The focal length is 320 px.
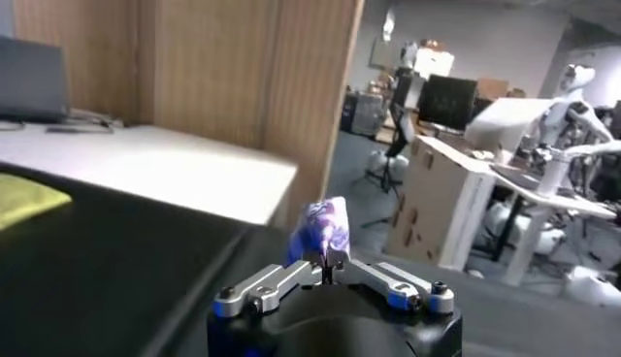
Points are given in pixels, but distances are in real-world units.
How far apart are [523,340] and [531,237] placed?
1.224 meters

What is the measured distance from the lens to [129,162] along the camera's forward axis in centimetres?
91.6

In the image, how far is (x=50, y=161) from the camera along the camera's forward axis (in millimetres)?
816

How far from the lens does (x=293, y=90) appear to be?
1266 millimetres

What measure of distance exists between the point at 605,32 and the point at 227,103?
829.0cm

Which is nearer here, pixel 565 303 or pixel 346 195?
pixel 565 303

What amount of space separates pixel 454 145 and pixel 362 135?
3.874 metres

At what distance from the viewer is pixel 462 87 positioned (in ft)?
6.784

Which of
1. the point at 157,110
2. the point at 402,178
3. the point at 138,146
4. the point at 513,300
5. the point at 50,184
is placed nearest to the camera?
the point at 513,300

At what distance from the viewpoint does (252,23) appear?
132.4 centimetres

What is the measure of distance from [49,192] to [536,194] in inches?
65.71

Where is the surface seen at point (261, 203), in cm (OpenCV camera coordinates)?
(-12.9, 6.3, 83.8)

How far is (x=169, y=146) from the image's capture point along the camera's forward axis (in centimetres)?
111.7

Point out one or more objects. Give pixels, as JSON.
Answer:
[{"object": "shirt", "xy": [323, 228]}]

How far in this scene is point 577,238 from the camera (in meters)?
3.174

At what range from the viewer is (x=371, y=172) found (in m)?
4.013

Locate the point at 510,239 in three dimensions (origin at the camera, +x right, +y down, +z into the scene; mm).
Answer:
(1723, 514, 2720)

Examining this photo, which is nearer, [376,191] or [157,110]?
[157,110]
